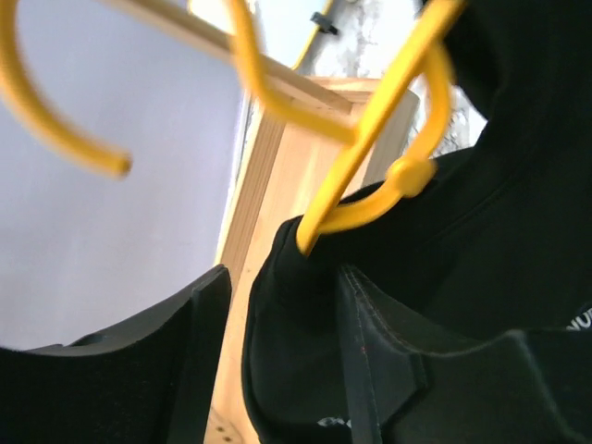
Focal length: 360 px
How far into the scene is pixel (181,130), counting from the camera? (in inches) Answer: About 25 inches.
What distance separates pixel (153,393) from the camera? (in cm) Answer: About 7 centimetres.
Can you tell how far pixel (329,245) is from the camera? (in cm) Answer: About 13 centimetres.
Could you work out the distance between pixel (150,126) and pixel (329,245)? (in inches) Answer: About 22 inches.
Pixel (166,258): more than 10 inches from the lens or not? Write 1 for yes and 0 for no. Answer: 1
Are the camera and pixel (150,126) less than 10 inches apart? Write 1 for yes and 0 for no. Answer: 0
